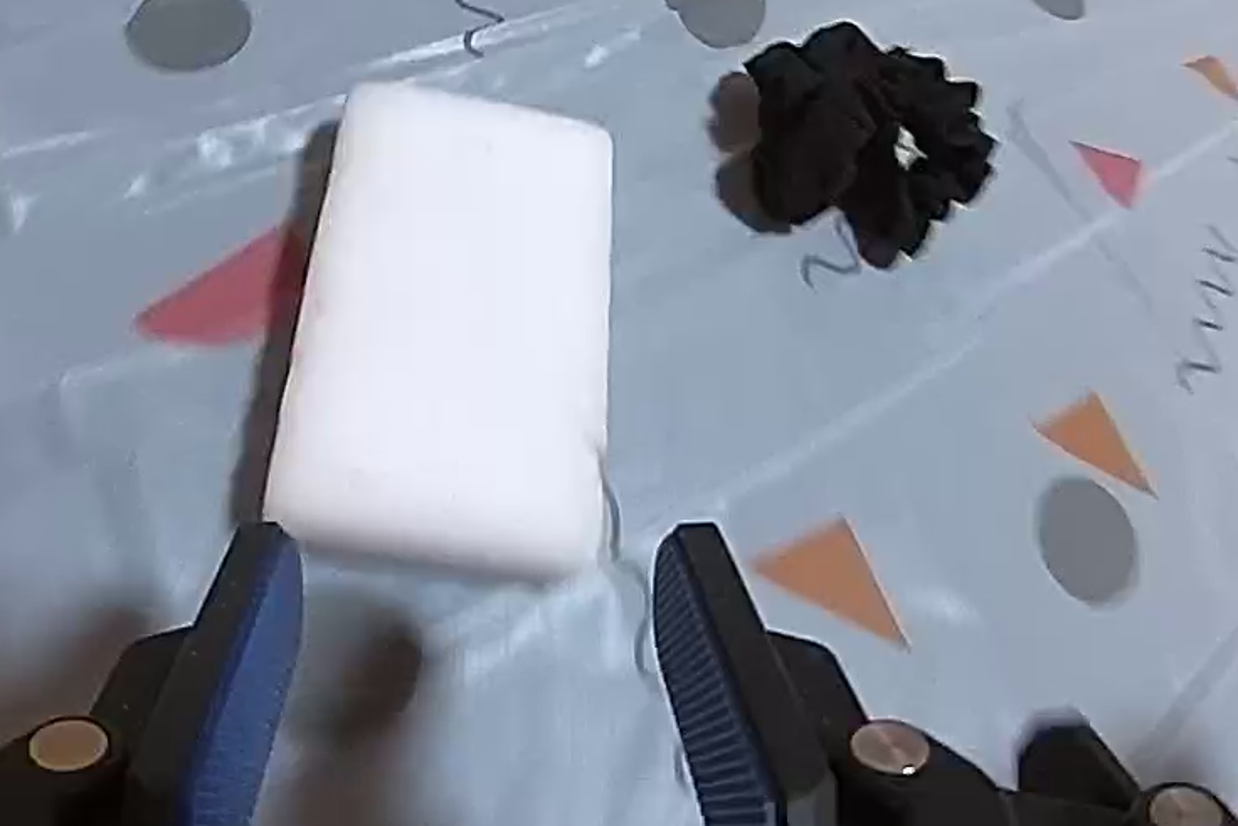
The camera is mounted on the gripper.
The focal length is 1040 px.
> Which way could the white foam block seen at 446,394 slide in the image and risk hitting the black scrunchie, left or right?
right
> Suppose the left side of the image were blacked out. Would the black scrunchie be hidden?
no
